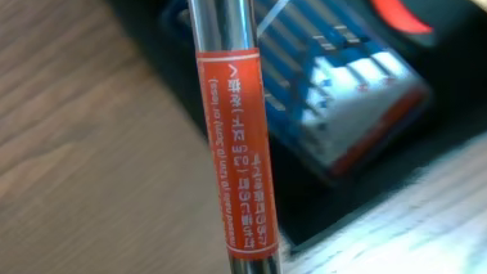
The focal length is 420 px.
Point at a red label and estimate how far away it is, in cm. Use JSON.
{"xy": [229, 68], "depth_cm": 6.8}
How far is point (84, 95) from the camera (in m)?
0.245
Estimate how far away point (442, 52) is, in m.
0.218
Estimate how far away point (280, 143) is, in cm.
23.1
